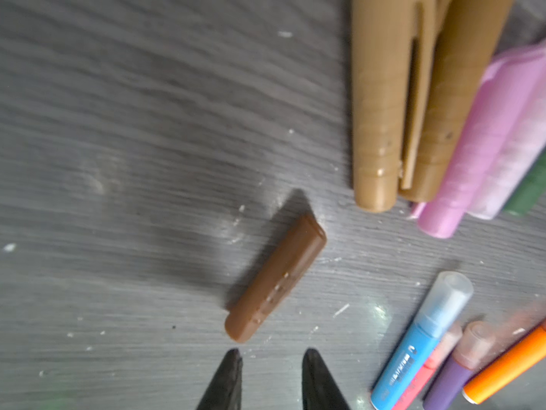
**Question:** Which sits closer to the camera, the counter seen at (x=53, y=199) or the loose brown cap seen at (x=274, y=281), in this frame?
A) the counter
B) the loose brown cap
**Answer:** A

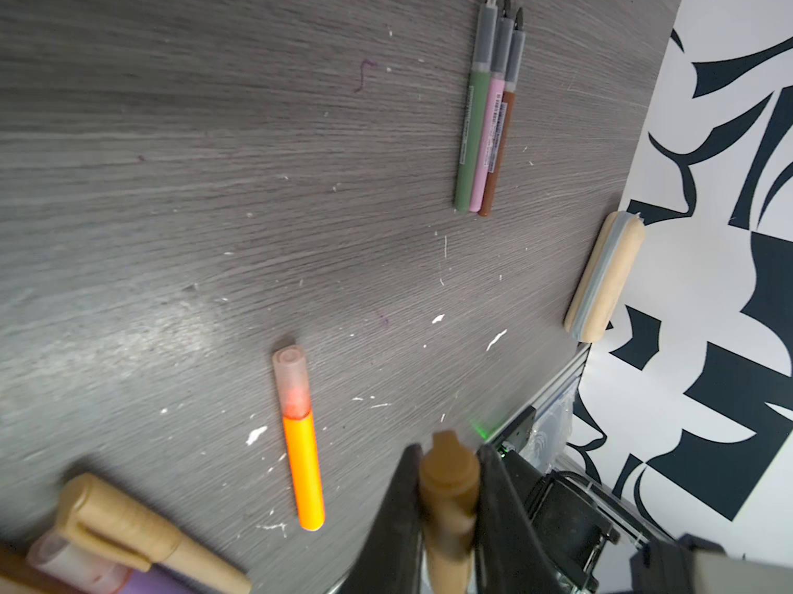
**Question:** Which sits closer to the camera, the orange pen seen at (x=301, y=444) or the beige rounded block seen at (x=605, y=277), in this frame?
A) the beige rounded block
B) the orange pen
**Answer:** B

